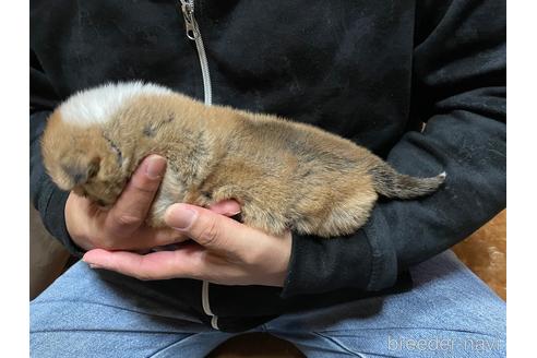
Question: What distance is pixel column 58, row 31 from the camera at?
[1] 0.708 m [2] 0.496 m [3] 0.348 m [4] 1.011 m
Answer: 1

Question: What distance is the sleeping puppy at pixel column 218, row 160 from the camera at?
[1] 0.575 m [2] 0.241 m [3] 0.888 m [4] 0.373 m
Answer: 1

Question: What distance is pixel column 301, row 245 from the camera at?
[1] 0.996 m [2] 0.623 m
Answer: 2

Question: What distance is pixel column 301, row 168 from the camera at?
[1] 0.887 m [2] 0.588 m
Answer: 2

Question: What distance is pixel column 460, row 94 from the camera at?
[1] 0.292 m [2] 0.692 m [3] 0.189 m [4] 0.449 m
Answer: 2

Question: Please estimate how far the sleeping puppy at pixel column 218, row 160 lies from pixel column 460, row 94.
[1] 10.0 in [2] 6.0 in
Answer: 1

